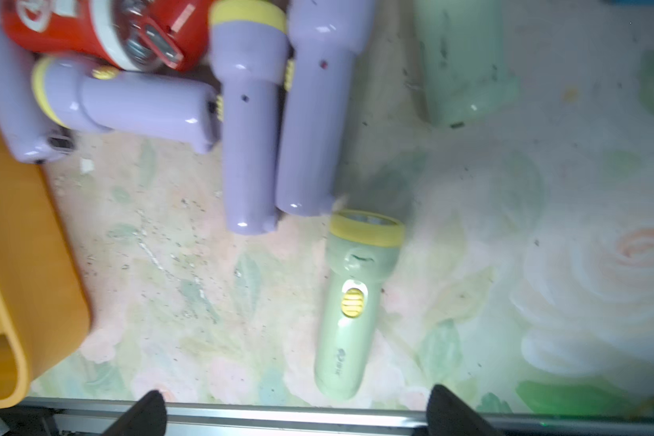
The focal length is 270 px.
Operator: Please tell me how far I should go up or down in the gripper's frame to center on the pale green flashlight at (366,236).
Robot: 2.5cm up in the wrist view.
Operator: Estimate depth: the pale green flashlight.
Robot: 15.1cm or so.
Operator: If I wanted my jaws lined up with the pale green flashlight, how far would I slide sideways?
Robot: Probably 4.2cm right.
